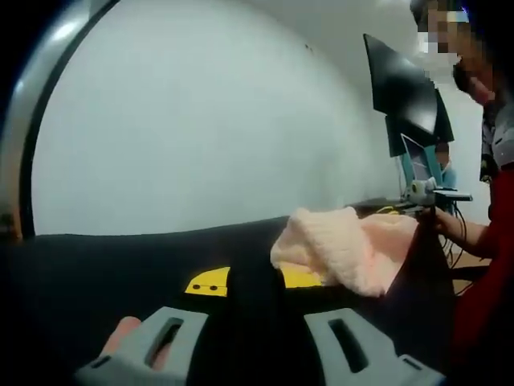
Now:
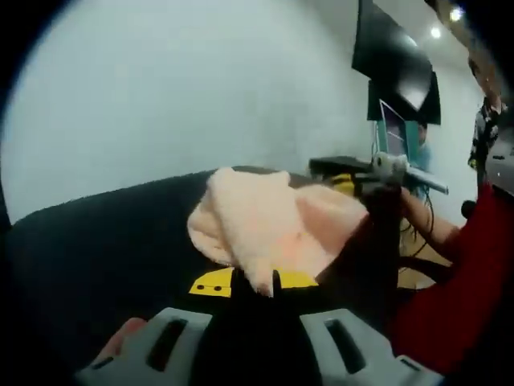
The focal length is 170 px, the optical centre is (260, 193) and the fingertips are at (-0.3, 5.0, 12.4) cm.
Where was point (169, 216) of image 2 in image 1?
[251, 253]
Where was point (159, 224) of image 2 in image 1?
[243, 259]
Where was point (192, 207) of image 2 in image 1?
[271, 244]
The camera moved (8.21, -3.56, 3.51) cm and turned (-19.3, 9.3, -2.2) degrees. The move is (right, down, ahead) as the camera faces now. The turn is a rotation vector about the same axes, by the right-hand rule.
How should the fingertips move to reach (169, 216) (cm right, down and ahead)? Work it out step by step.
In image 1: (251, 253)
Lens distortion: too large to triangulate
Estimated depth ~ 28.7 cm
Right of the camera ~ -17.0 cm
Down from the camera ~ 4.4 cm
Offset = (right, down, depth) - fingertips = (-17.0, 4.4, 28.7) - (-0.3, 5.0, 12.4) = (-16.7, -0.6, 16.3) cm
Between the fingers? no
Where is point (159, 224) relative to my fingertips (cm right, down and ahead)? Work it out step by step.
In image 1: (243, 259)
Lens distortion: too large to triangulate
Estimated depth ~ 25.6 cm
Right of the camera ~ -17.6 cm
Down from the camera ~ 5.4 cm
Offset = (right, down, depth) - fingertips = (-17.6, 5.4, 25.6) - (-0.3, 5.0, 12.4) = (-17.3, 0.4, 13.2) cm
Between the fingers? no
